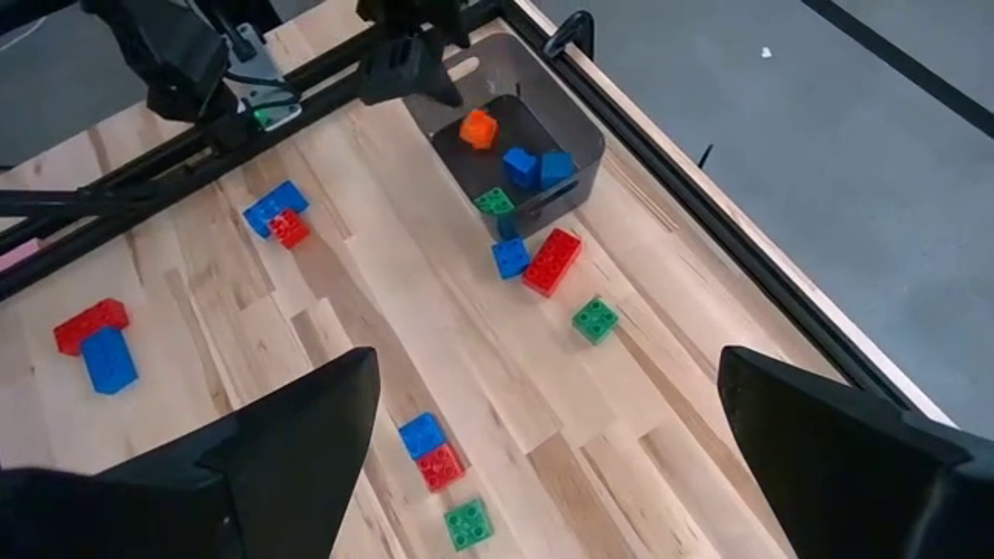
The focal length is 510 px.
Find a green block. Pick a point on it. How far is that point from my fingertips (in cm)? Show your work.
Where the fingertips would meet: pixel (556, 367), depth ≈ 10.9 cm
Green block: pixel (468, 522), depth ≈ 42.4 cm
Ahead = object depth − fingertip depth = 42.4 − 10.9 = 31.5 cm
Right of the fingertips ≈ -4.3 cm
Down from the fingertips ≈ 18.4 cm
Distance = √(ahead² + right² + down²) = √(31.5² + (-4.3)² + 18.4²) = 36.7 cm
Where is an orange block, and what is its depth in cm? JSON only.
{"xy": [477, 131], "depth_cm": 56.5}
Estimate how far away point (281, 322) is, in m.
0.53
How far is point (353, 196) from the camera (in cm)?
57.9
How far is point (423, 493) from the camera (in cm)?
45.2
